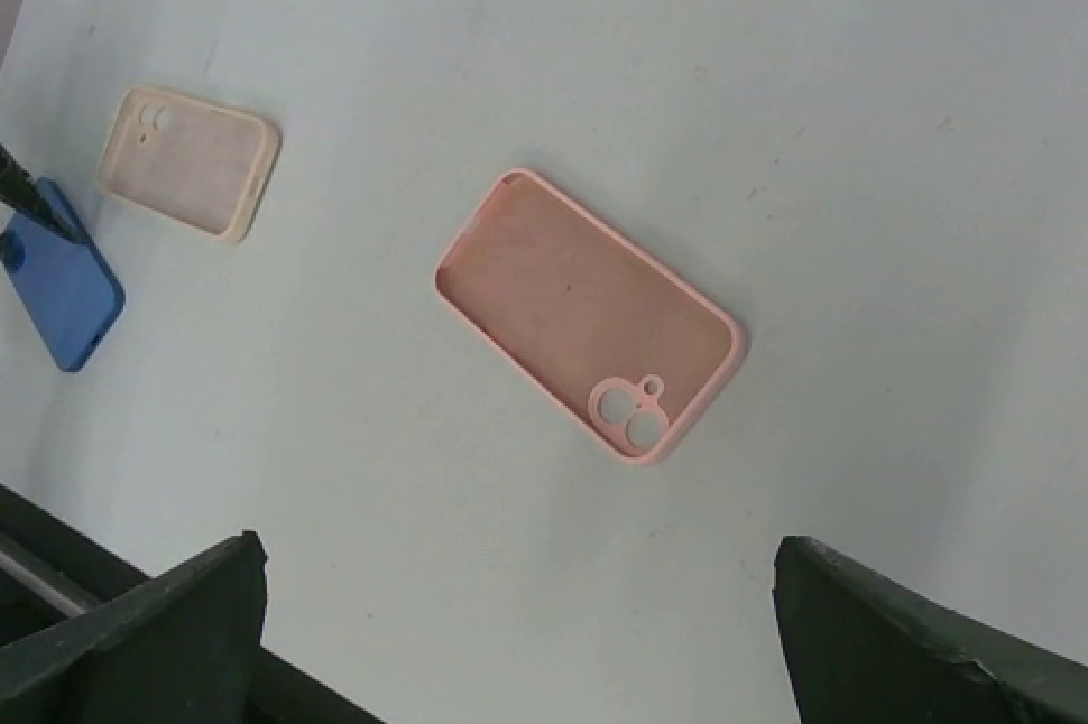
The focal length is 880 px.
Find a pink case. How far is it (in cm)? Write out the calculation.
Position in the image: (613, 335)
Opposite edges: (535, 380), (637, 249)
Span in pixels = √((637 − 535)² + (380 − 249)²) = 166 px
True span ≈ 7.3 cm
Distance = focal length × true span / span in pixels = 880 × 7.3 / 166 = 38.7 cm
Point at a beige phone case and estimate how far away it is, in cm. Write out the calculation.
Position in the image: (189, 160)
Opposite edges: (166, 217), (209, 103)
Span in pixels = √((209 − 166)² + (217 − 103)²) = 122 px
True span ≈ 7.5 cm
Distance = focal length × true span / span in pixels = 880 × 7.5 / 122 = 54.1 cm
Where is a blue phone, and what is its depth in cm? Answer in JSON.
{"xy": [70, 290], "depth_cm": 58.4}
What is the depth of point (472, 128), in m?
0.441
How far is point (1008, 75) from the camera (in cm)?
32.1
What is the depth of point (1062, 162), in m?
0.309
